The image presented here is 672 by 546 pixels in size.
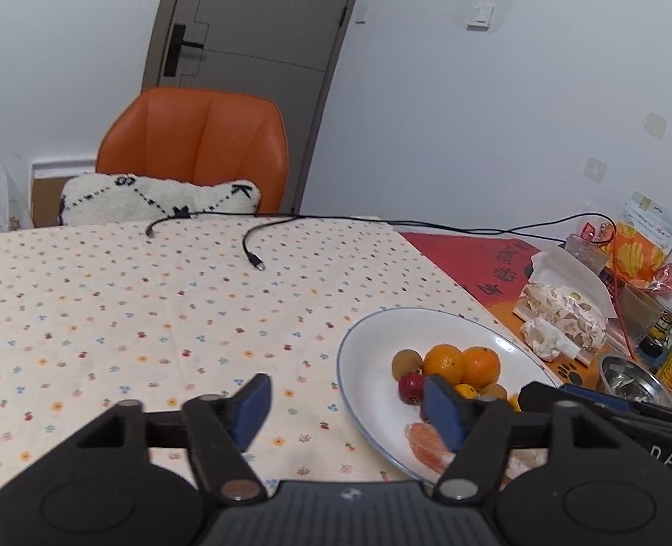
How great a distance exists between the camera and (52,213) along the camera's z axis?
1218 mm

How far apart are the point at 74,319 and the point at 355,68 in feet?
5.246

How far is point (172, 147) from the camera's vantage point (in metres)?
0.814

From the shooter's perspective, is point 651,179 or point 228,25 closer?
point 651,179

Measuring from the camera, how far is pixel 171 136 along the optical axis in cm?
80.5

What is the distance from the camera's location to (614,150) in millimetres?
660

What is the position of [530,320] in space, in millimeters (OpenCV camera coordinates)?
(270, 64, 464)

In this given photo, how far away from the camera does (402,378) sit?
11.20 inches

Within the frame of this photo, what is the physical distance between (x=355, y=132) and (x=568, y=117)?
0.943 m

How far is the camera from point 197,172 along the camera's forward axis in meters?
0.858

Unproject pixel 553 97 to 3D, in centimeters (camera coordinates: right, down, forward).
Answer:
(56.7, -47.5, 78.0)

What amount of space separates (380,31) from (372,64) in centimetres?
15.9

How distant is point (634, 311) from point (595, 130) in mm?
512

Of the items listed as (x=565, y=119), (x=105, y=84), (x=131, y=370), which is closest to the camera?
(x=131, y=370)

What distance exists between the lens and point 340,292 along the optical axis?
0.421m

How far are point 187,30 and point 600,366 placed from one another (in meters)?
1.714

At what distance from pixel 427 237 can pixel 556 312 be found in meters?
0.292

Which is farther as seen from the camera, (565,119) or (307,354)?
(565,119)

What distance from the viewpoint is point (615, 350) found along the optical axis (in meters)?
0.464

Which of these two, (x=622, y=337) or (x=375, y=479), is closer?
(x=375, y=479)

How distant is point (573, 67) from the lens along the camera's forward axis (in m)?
0.710

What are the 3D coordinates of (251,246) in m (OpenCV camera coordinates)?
(-0.108, -0.035, 0.469)

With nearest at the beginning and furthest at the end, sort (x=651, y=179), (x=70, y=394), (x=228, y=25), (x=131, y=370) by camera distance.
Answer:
(x=70, y=394) < (x=131, y=370) < (x=651, y=179) < (x=228, y=25)
